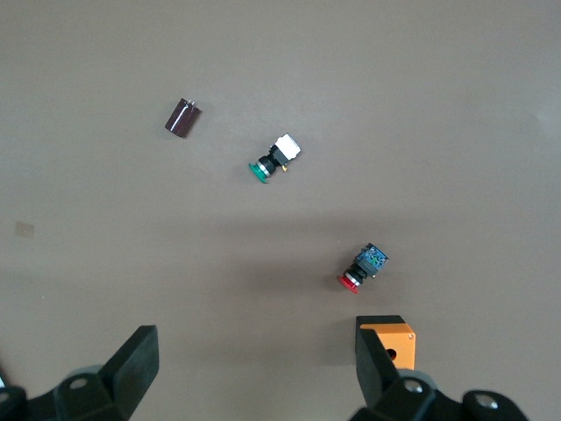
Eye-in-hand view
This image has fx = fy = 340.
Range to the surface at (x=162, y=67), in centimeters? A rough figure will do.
The depth is 51 cm.
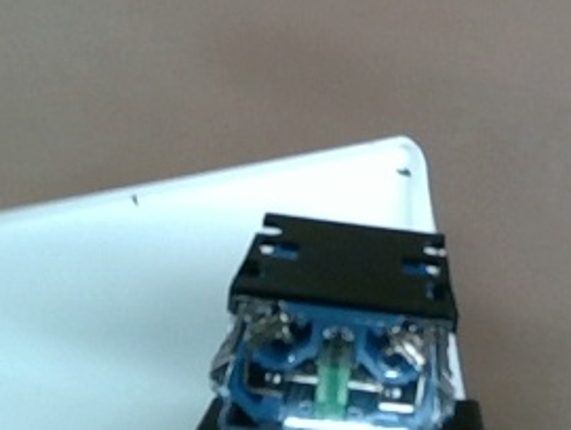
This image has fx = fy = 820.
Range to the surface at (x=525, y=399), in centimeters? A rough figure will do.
The depth is 45 cm.
